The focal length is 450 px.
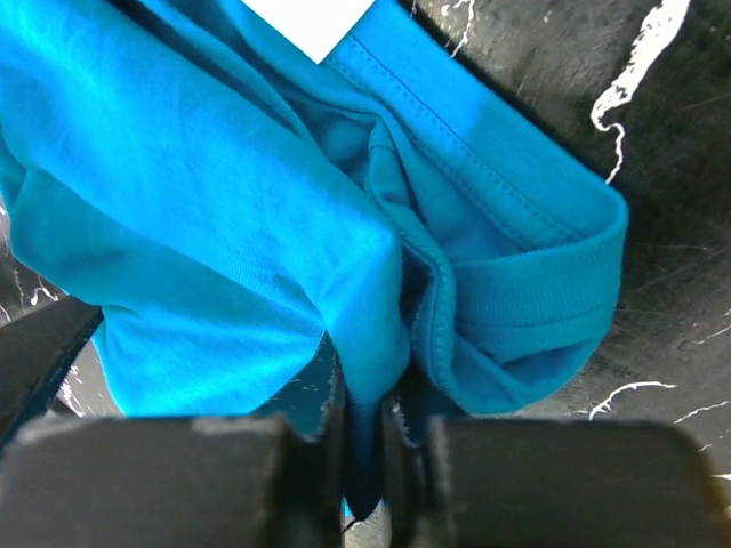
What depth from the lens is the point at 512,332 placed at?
110mm

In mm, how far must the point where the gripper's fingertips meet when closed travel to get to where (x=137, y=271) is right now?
89

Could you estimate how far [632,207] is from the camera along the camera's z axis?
98 millimetres

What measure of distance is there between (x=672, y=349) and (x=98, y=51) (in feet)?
0.562

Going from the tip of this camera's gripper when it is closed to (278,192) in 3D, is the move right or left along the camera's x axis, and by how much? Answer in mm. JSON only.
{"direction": "left", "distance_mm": 22}

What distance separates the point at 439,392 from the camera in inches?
3.54

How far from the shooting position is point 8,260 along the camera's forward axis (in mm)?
311

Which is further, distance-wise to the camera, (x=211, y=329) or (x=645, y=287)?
(x=211, y=329)

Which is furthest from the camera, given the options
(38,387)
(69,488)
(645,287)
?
(38,387)

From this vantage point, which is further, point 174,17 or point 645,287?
point 174,17

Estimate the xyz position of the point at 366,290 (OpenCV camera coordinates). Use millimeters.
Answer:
(-1, 3, 102)

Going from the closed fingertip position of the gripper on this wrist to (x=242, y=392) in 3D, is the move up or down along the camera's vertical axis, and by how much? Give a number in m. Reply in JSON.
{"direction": "down", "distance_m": 0.021}

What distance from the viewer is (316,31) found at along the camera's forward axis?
11.2 centimetres

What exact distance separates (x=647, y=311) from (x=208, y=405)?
0.487 feet

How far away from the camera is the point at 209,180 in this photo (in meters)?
0.125

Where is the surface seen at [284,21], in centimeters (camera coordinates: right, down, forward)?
(-2.2, -6.7, 11.5)

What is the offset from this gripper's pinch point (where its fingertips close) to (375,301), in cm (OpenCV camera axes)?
(0.3, -1.4, -4.8)

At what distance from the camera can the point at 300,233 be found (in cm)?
11.6

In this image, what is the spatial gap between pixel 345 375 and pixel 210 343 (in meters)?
0.079

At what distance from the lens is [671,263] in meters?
0.099

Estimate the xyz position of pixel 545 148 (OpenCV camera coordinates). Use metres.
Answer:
(0.039, -0.029, 0.099)

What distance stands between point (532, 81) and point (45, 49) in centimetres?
14.0

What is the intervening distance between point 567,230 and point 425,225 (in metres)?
0.034

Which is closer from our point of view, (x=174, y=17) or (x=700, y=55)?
(x=700, y=55)

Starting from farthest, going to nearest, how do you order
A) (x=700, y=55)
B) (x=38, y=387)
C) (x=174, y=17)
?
1. (x=38, y=387)
2. (x=174, y=17)
3. (x=700, y=55)

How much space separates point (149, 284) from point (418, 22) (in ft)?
0.415

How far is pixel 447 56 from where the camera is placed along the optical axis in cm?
10.2
